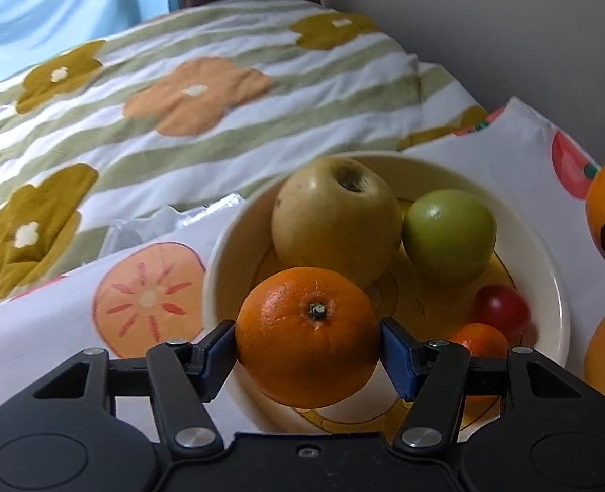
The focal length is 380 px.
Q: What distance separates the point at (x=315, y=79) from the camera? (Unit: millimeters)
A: 702 mm
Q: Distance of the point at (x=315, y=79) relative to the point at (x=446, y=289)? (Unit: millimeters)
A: 603 mm
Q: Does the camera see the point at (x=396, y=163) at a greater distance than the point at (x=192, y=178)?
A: no
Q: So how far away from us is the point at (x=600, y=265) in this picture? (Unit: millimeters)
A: 229 mm
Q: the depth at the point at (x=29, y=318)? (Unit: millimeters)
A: 215 mm
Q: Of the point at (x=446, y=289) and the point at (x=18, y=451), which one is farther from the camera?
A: the point at (x=446, y=289)
